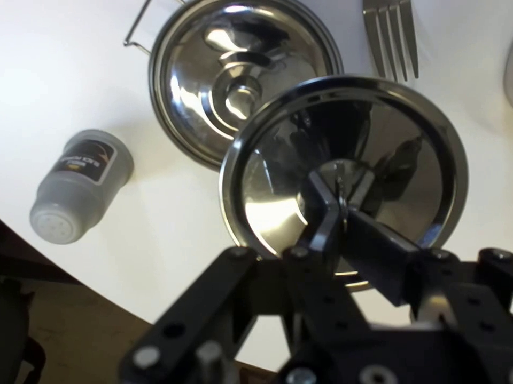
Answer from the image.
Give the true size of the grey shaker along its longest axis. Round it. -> 8 cm
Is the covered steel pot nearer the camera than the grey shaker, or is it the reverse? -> The covered steel pot
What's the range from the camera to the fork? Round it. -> 21 cm
